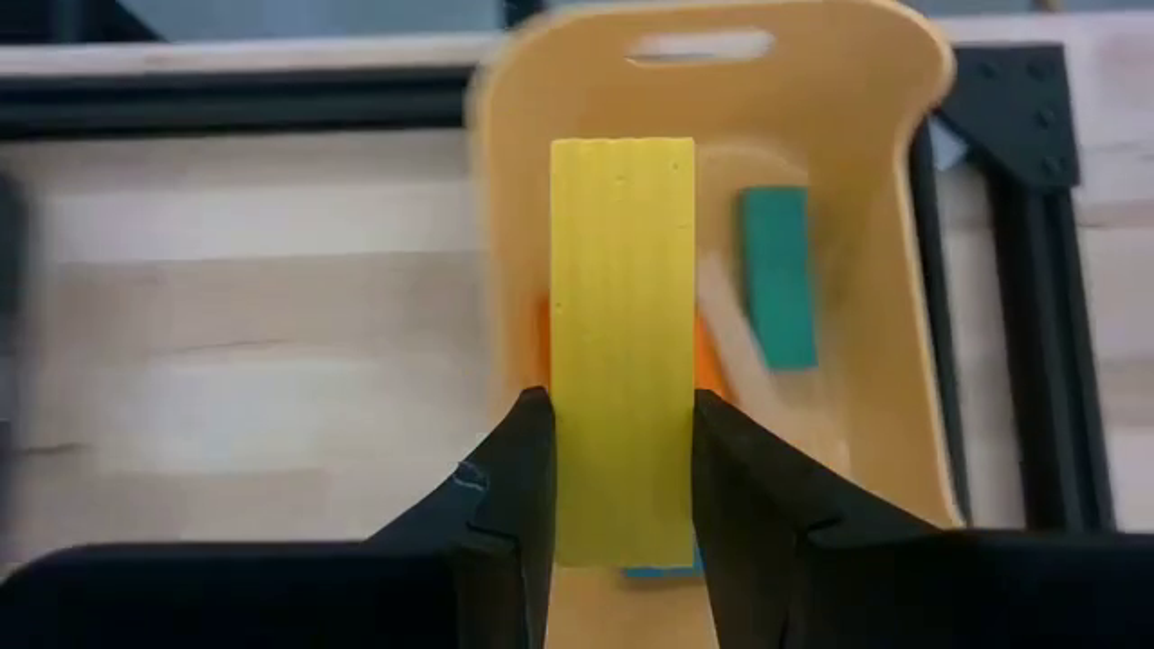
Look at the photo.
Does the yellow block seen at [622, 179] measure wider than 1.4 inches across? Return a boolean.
False
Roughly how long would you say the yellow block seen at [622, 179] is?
Roughly 2.6 inches.
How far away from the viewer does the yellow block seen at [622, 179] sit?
Roughly 3.5 inches.
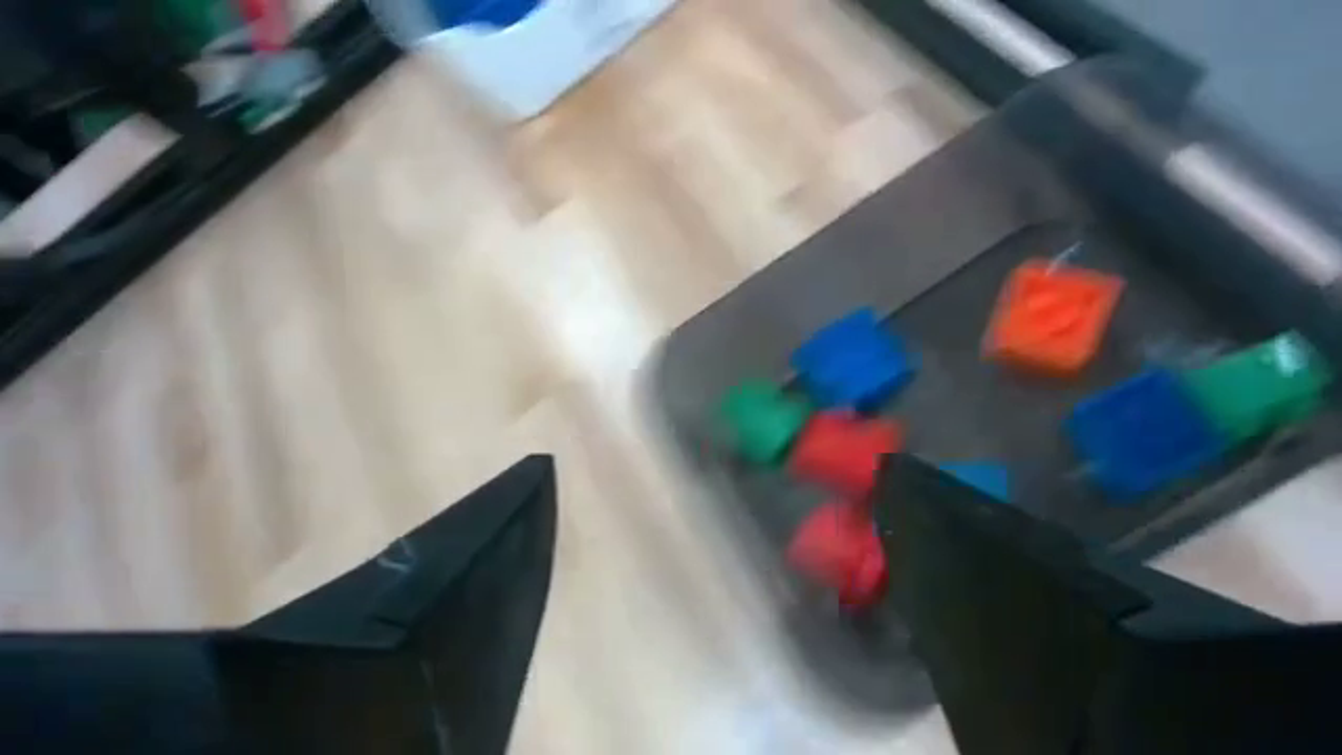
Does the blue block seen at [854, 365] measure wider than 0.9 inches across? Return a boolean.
True
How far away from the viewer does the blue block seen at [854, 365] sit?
Roughly 10.7 inches.
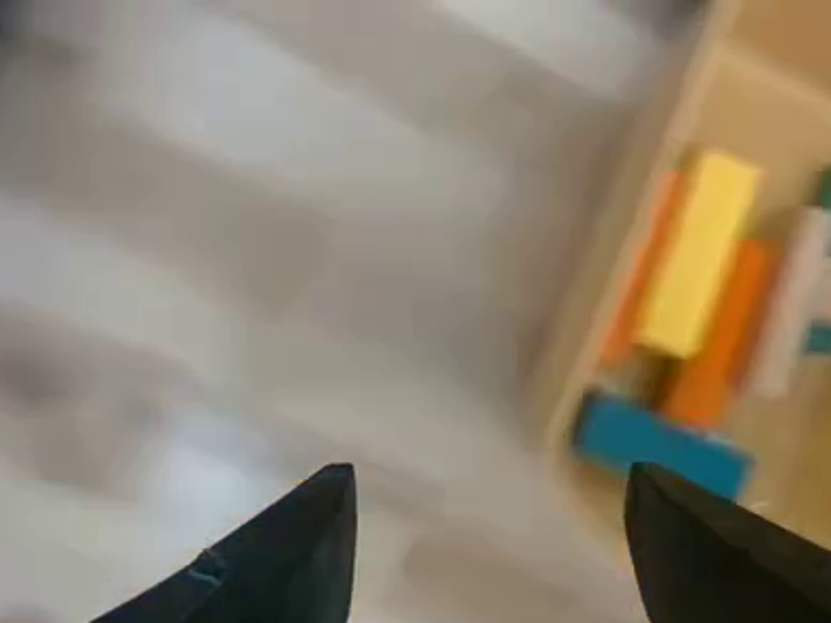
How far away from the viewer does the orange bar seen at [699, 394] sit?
Roughly 10.0 inches.
